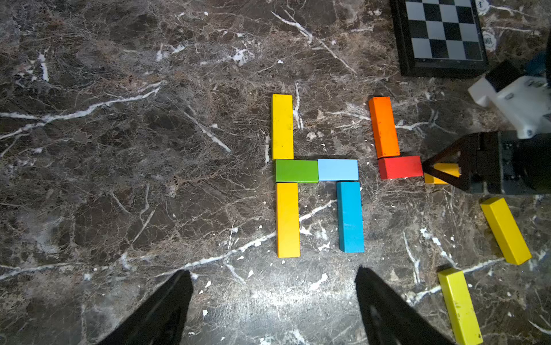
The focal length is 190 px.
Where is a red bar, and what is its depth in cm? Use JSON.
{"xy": [395, 167], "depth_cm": 28.8}
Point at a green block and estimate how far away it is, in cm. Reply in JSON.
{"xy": [293, 170], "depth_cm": 26.7}
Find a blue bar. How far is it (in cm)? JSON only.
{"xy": [349, 198], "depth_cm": 27.2}
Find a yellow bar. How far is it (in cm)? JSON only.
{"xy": [460, 307], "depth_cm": 26.8}
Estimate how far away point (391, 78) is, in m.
0.330
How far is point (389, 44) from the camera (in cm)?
34.0
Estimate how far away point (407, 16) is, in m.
0.317
